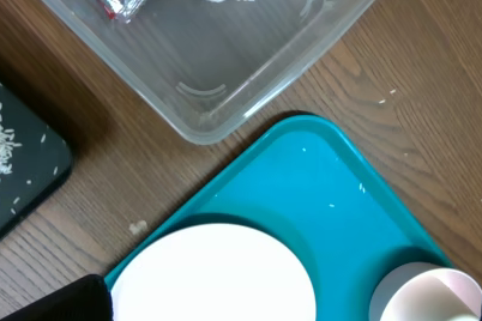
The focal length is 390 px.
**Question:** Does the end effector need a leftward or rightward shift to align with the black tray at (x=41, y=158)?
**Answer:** left

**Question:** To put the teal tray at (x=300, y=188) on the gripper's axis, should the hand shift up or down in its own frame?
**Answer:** down

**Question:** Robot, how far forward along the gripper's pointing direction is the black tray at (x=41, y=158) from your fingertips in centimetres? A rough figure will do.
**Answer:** 21 cm

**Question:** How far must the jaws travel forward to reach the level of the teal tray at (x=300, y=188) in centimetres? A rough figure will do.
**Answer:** 25 cm

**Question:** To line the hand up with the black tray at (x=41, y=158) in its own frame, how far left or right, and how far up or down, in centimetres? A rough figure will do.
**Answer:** left 20 cm, then down 6 cm

